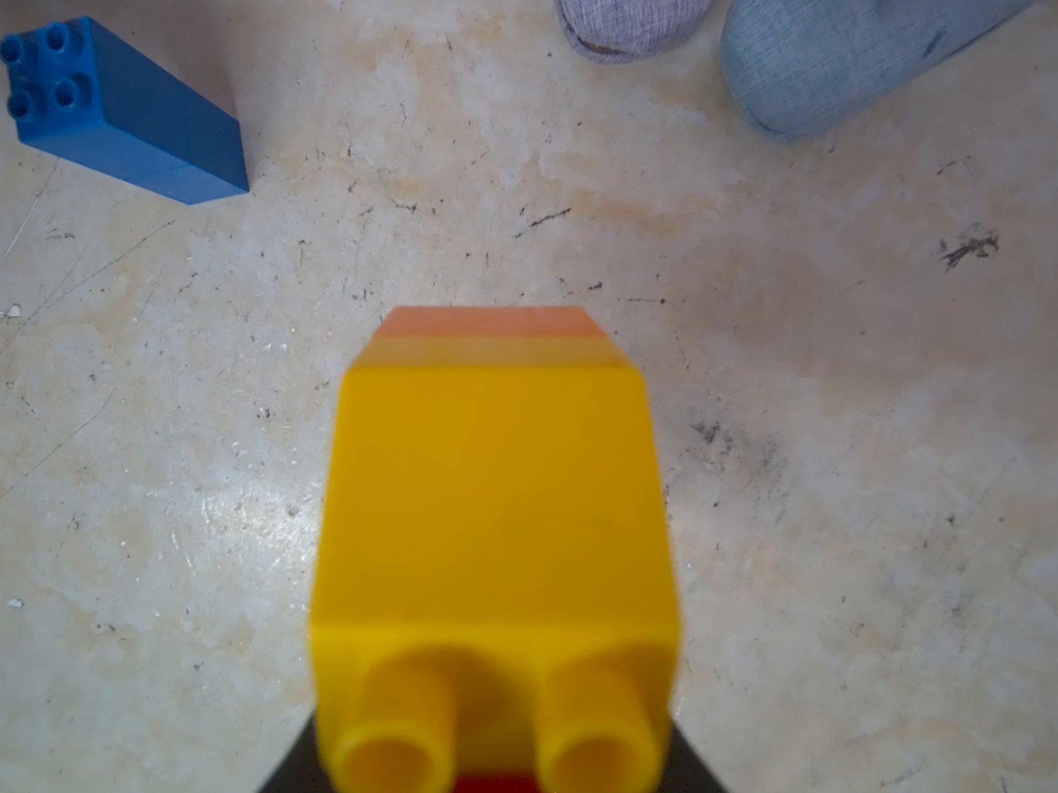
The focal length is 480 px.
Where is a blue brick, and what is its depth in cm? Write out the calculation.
Position in the image: (101, 109)
Opposite edges: (103, 172), (146, 57)
Apparent span = √((146 - 103)² + (172 - 57)²) = 123 px
True span ≈ 4.3 cm
Distance = focal length × true span / apparent span = 480 × 4.3 / 123 = 16.8 cm
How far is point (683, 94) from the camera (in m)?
0.206
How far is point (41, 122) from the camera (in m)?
0.156
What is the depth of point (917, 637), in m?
0.205
